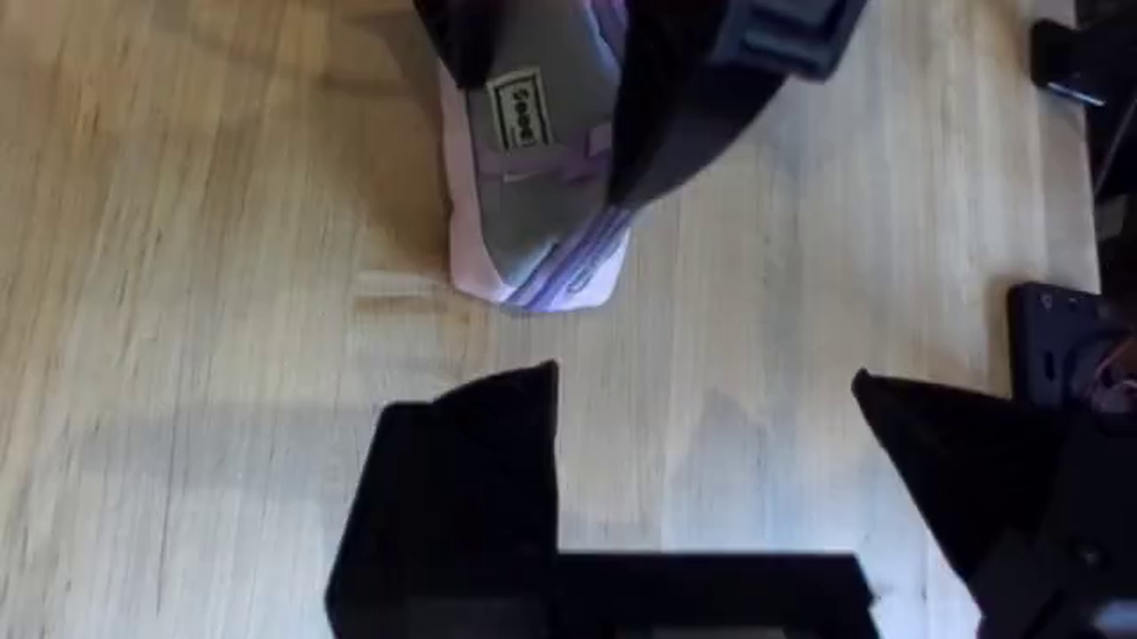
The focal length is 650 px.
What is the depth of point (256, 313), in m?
0.249
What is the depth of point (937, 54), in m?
0.360
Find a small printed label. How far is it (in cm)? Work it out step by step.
Pixel: (519, 87)
Endpoints: (513, 73), (526, 145)
Size in the image = sqrt((526 - 513)^2 + (145 - 73)^2) = 73 px
Actual size: about 2.4 cm
Depth = focal length * actual size / size in the image = 650 * 2.4 / 73 = 21.4 cm
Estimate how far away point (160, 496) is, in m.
0.232
